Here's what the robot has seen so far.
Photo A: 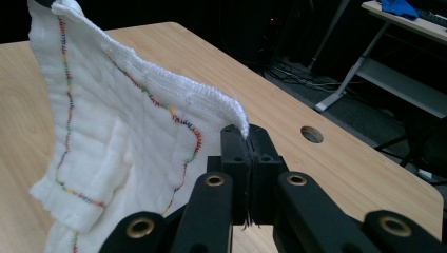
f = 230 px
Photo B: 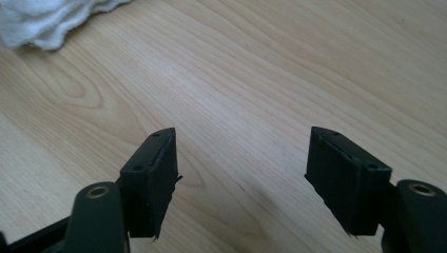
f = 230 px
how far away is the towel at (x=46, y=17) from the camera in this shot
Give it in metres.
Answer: Depth: 0.143m.
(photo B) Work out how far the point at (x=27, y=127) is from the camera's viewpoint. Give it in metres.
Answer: About 0.123m from the camera.
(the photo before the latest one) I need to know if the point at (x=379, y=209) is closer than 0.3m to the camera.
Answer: No.
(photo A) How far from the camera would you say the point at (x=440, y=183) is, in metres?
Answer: I'd estimate 1.385m.
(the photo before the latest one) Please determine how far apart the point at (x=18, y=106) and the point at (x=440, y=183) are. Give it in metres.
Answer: approx 1.980m
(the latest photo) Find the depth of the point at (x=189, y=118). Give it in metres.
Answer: Close to 0.140m.
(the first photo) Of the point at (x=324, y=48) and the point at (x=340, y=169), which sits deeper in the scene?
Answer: The point at (x=324, y=48).
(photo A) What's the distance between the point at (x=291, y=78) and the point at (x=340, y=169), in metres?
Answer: approx 1.774m
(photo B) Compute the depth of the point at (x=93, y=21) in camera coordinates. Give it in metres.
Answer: That's 0.164m.
